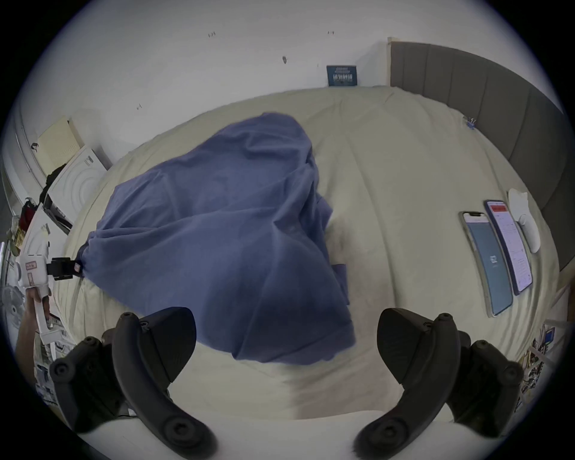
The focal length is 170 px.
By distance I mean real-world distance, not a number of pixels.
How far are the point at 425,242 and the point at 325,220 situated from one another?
11.5 cm

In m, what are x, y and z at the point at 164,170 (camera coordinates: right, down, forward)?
(-0.288, -0.140, 0.313)

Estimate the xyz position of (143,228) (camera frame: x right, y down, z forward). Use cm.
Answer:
(-24.6, -0.3, 22.0)

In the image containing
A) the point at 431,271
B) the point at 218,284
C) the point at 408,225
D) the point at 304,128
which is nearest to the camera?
the point at 431,271

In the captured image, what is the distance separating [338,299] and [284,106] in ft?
1.78

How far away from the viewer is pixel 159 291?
196mm

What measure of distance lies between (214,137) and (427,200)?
1.160 ft

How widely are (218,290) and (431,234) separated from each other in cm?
25.3

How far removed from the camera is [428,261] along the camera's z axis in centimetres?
13.2

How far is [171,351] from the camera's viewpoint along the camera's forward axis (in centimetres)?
6.5

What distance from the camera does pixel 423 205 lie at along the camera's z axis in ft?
0.55

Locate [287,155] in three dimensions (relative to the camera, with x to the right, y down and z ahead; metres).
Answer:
(0.000, -0.108, 0.231)

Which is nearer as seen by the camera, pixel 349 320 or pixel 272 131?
pixel 349 320

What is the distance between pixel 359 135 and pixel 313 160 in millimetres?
128

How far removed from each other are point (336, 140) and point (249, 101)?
596 millimetres

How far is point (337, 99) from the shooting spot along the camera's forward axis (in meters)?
0.43

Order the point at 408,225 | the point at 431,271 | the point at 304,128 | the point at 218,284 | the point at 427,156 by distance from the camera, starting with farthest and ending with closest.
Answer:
1. the point at 304,128
2. the point at 427,156
3. the point at 218,284
4. the point at 408,225
5. the point at 431,271

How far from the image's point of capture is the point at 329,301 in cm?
14.9

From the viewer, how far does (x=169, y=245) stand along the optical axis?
0.687 feet

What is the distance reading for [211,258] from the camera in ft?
0.65

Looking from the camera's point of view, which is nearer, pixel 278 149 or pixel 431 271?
pixel 431 271

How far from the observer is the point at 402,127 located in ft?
0.90

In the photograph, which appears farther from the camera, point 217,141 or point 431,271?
point 217,141
